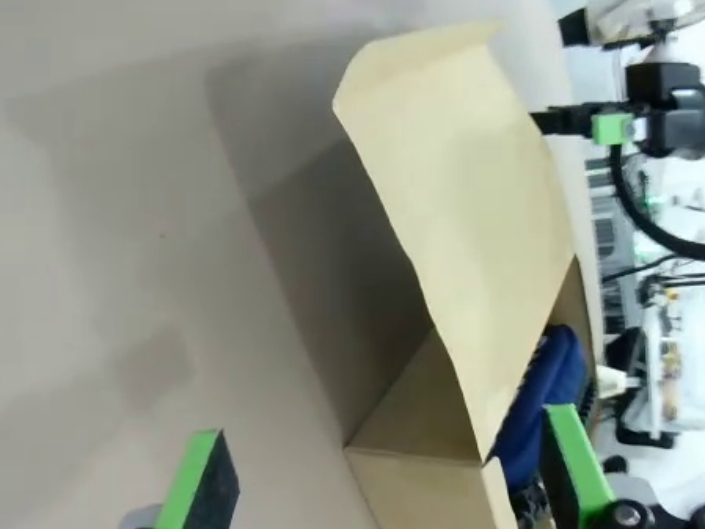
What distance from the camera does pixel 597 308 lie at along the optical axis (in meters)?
0.890

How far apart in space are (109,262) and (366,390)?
0.578ft

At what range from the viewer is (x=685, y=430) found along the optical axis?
249.0 centimetres

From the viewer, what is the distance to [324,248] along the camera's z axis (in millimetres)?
300

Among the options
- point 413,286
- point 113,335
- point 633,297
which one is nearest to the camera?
point 113,335

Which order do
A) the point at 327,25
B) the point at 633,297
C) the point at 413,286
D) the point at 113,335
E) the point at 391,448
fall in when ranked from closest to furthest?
the point at 113,335 < the point at 391,448 < the point at 327,25 < the point at 413,286 < the point at 633,297

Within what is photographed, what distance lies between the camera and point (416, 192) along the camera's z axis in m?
0.234

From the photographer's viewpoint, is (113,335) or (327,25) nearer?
(113,335)

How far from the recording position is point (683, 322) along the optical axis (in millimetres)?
2387

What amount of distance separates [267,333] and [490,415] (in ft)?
0.368

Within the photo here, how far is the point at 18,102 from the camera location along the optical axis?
16.6 centimetres

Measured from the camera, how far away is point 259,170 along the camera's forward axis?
263 mm

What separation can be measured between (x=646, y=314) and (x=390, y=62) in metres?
2.514

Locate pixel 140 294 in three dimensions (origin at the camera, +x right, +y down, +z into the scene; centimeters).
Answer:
(-8.0, 1.1, 20.5)

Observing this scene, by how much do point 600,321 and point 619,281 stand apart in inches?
61.11

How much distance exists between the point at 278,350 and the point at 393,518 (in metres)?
0.125

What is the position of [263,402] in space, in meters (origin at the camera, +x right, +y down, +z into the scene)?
(-0.041, 0.063, 0.254)

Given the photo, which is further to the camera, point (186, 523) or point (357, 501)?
point (357, 501)

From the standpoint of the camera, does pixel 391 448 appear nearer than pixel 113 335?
No

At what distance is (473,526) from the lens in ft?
0.897

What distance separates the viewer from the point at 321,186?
30.2 cm

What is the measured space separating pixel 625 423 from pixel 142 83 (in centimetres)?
328.8

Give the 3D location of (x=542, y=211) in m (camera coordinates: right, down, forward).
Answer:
(0.128, -0.036, 0.369)
